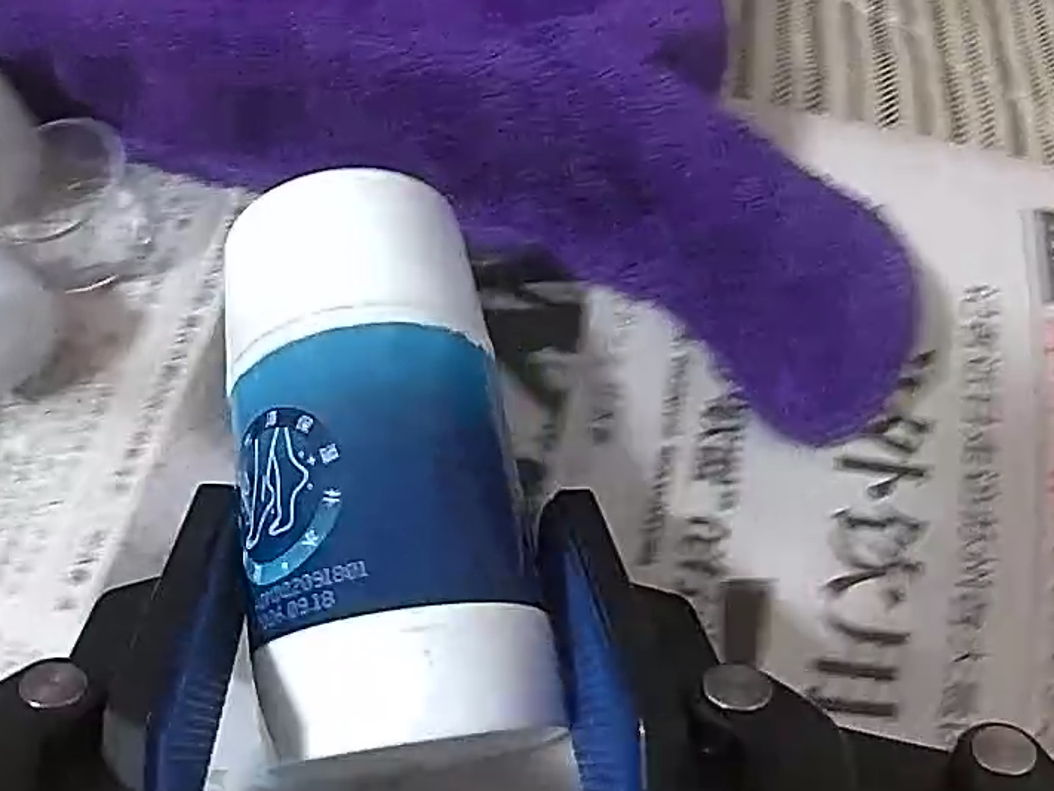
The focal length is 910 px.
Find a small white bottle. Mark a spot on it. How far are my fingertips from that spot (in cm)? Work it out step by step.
Where the fingertips would meet: at (402, 532), depth ≈ 12.9 cm
Small white bottle: at (396, 619), depth ≈ 8.9 cm
Forward = object depth − fingertip depth = 8.9 − 12.9 = -4.0 cm
Right of the fingertips ≈ -0.1 cm
Down from the fingertips ≈ -0.2 cm
Distance = √(forward² + right² + down²) = √((-4.0)² + (-0.1)² + (-0.2)²) = 4.0 cm
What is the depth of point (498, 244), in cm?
15.0
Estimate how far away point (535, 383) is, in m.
0.141
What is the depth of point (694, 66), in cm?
13.0
